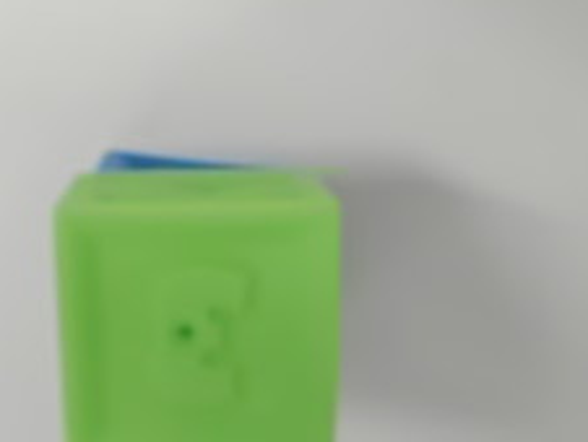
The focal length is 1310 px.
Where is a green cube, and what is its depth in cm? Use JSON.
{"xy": [196, 271], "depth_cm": 25.4}
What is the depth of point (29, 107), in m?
0.349
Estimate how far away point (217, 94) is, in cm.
34.7
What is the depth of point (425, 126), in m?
0.348
